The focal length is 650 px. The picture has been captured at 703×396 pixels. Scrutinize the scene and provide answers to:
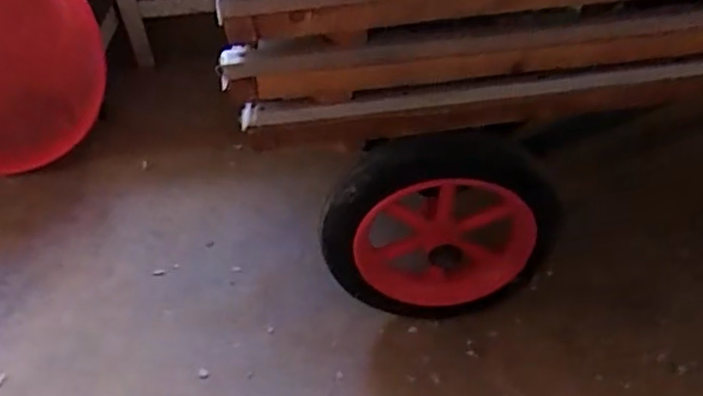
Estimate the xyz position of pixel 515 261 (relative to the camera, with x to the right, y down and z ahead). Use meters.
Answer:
(0.197, 0.077, 0.784)

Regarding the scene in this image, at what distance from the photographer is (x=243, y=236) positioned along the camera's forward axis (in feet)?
3.267

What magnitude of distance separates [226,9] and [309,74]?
0.082 metres

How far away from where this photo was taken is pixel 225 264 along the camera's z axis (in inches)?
37.99

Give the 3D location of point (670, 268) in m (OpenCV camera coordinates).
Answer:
(0.430, 0.095, 0.878)

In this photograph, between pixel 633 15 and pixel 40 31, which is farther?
pixel 40 31

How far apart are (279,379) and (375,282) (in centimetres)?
17.3

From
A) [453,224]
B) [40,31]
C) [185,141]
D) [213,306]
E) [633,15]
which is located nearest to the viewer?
[633,15]

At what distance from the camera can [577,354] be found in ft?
2.661

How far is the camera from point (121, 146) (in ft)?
3.903

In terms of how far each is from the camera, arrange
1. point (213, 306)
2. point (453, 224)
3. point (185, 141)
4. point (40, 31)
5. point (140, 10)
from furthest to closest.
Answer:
point (140, 10)
point (185, 141)
point (40, 31)
point (213, 306)
point (453, 224)

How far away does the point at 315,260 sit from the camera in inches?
36.85

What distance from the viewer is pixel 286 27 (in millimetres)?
524

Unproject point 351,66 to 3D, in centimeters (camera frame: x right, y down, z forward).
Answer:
(0.0, -10.8, 53.3)

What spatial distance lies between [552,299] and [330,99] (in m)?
0.483

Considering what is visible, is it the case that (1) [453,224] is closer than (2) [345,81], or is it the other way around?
(2) [345,81]

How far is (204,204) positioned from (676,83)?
728 millimetres

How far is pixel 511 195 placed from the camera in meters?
0.733

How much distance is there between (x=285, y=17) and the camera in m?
0.518

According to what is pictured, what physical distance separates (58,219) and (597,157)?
861 millimetres

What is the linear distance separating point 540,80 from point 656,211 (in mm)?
470

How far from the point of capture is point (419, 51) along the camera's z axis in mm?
531
